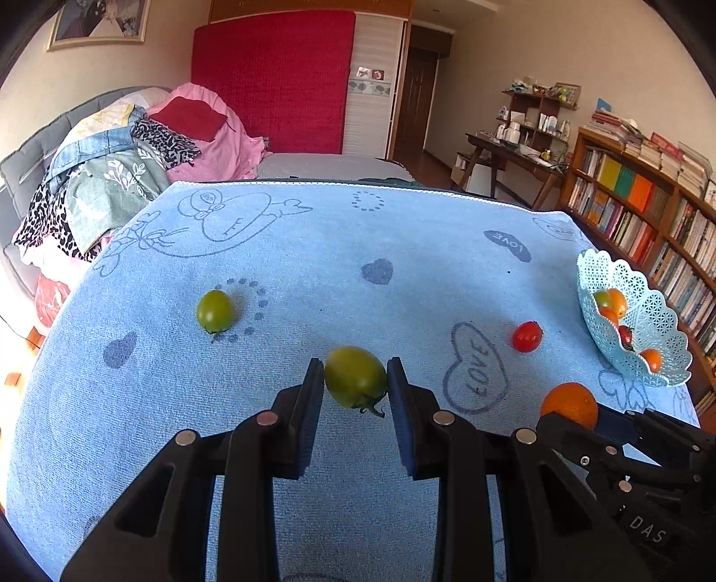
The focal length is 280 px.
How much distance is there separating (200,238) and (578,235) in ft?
2.15

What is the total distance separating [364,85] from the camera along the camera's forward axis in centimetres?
249.7

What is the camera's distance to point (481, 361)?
195 millimetres

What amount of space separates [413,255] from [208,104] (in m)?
1.81

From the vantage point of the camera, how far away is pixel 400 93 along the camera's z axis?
2606 mm

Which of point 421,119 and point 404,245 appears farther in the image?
point 421,119

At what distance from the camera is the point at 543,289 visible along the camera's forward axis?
272 millimetres

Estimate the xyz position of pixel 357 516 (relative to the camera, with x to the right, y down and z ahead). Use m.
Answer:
(0.001, 0.114, 0.109)

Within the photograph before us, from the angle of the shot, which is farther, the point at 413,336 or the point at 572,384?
the point at 413,336

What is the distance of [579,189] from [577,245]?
148.2 centimetres

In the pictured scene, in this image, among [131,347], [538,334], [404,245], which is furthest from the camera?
[404,245]

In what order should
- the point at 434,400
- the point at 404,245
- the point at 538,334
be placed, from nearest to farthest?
1. the point at 434,400
2. the point at 538,334
3. the point at 404,245

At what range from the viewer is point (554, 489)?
44 millimetres

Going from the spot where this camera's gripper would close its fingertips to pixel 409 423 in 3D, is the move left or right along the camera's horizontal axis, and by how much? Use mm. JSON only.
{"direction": "right", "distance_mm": 17}

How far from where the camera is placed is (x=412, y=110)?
4.34m

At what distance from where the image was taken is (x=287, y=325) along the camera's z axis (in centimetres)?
19.6

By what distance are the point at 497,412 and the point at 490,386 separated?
23mm

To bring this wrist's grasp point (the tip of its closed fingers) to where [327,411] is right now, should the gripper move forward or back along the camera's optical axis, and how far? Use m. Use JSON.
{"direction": "forward", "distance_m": 0.022}

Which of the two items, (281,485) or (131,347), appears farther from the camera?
(131,347)

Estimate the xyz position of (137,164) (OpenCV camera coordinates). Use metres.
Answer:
(-0.708, -0.428, 0.609)

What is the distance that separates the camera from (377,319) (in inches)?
8.38

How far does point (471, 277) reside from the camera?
270 mm

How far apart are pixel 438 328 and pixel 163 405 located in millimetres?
210

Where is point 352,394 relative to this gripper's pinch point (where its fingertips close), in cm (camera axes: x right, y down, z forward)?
(-0.1, 0.8, -1.7)

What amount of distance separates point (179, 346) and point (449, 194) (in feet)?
1.56

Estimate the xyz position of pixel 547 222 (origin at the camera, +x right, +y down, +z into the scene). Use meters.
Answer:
(0.381, -0.145, 0.438)

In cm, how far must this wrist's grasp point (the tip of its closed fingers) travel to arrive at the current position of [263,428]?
6.5
